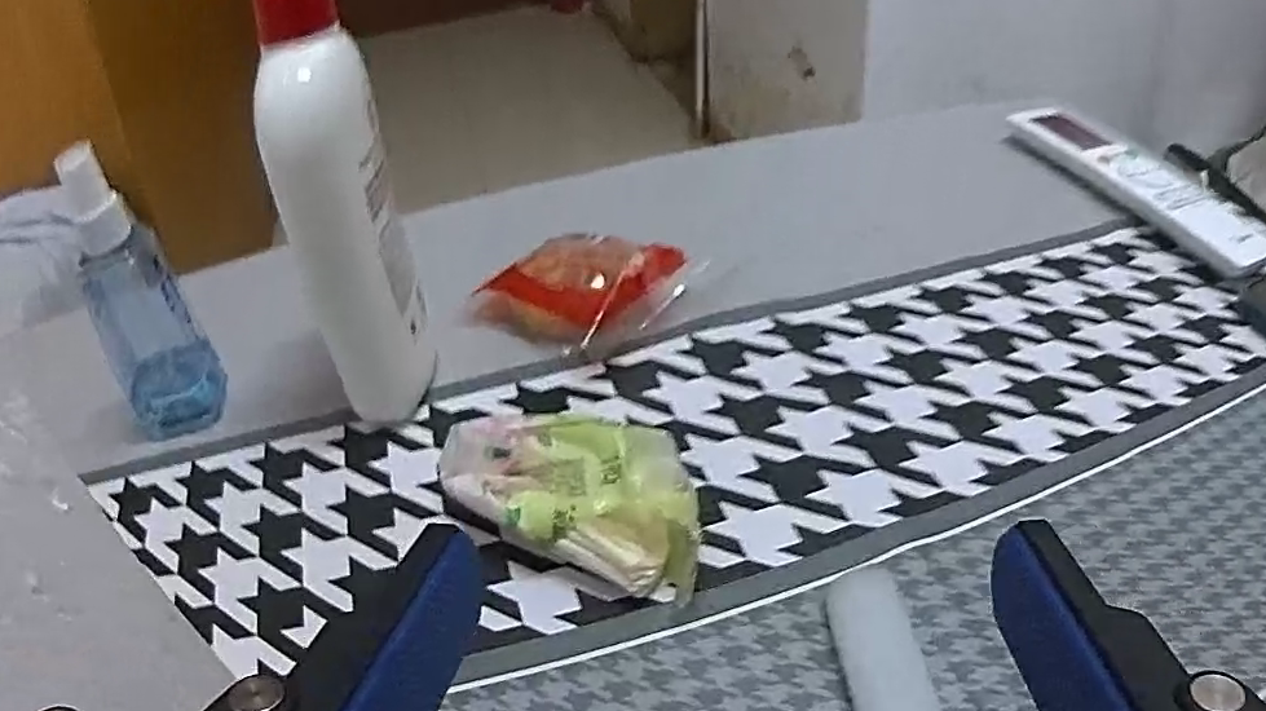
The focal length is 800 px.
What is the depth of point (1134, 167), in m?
0.41
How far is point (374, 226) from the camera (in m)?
0.25
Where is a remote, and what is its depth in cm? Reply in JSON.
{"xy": [1151, 188], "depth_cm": 40.0}
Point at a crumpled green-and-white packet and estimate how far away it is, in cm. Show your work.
Pixel: (578, 498)
Endpoints: (559, 565), (586, 415)
Span in pixels = sqrt((586 - 559)^2 + (565 - 415)^2) = 152 px
Real span ≈ 4.7 cm
Depth = focal length * real span / span in pixels = 800 * 4.7 / 152 = 24.7 cm
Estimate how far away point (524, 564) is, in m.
0.24
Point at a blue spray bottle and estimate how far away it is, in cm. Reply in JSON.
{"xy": [137, 325], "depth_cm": 25.5}
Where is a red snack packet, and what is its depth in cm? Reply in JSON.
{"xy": [578, 288], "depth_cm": 32.3}
